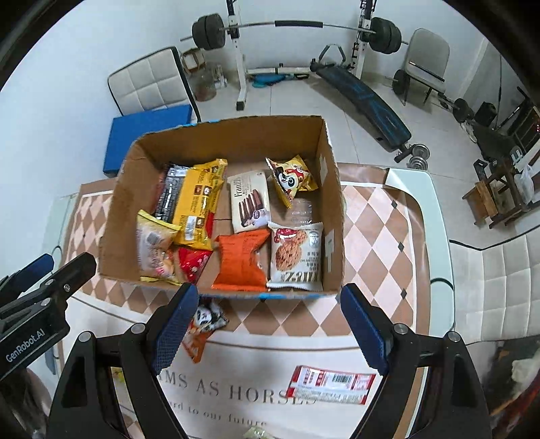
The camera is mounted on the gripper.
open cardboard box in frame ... Yep.
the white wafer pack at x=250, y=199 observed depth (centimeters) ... 32.6
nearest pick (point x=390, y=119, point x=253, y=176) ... point x=253, y=176
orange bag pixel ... x=241, y=260
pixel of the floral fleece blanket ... Not in view.
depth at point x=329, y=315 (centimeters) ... 28.7
